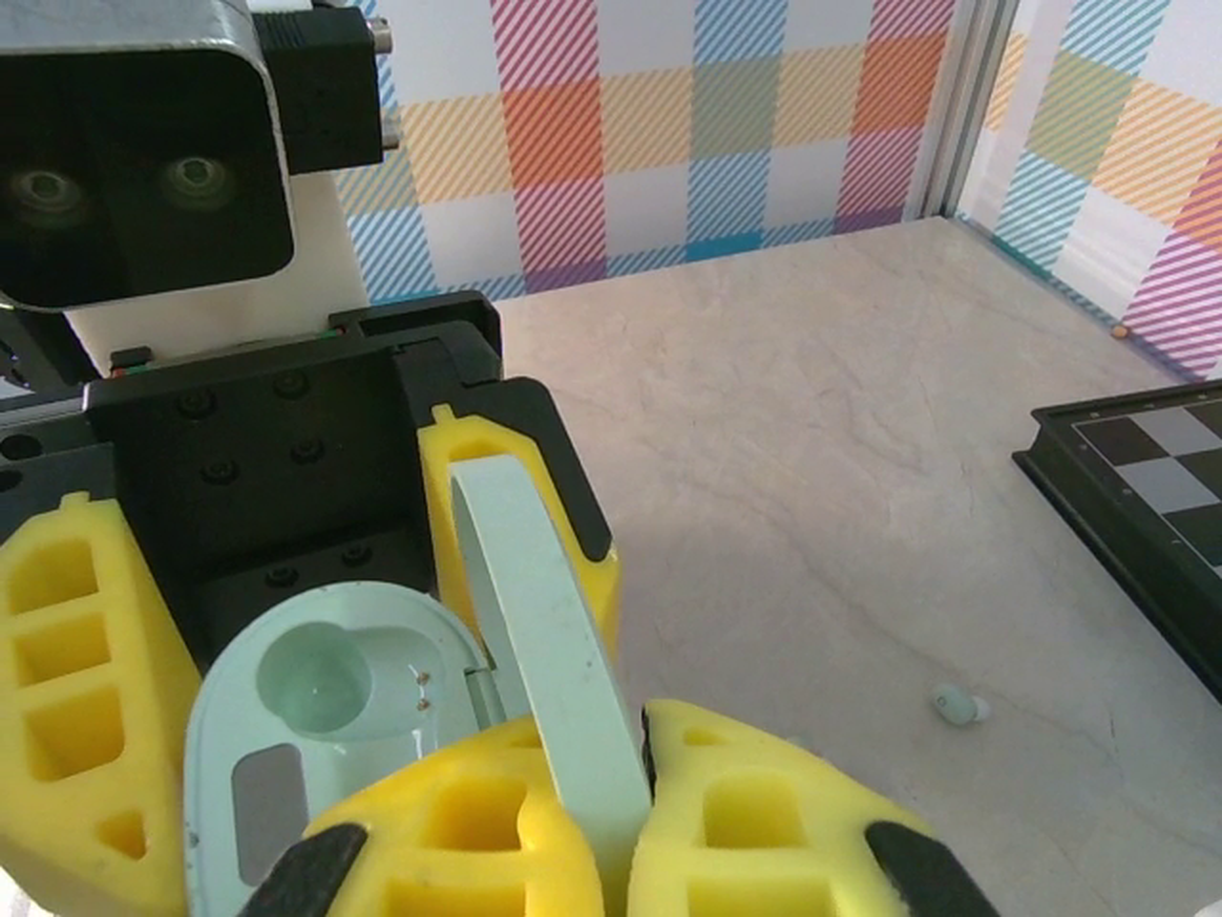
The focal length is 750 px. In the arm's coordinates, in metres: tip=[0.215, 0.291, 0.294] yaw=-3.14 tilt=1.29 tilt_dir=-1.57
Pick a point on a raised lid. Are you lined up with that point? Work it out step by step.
Raised lid: at (545, 612)
Where the gripper would land if it went straight down: (614, 744)
Gap right in the image ≈ -0.007 m
Gap up in the image ≈ -0.001 m
Image right, in the arm's axes = (cos(yaw), sin(yaw)) = (cos(-3.14), sin(-3.14)) = (-1.000, -0.002)
Image up, in the arm's axes = (-sin(yaw), cos(yaw)) = (0.002, -1.000)
Move = gap right · image right + gap up · image up = -0.007 · (-1.000, -0.002) + (-0.001) · (0.002, -1.000) = (0.007, 0.001) m
New position = tip + move = (0.215, 0.291) + (0.007, 0.001) = (0.222, 0.292) m
Distance to move = √(0.007² + 0.001²) = 0.007 m
Lined up (within 0.02 m)? 0.007 < 0.02, so yes
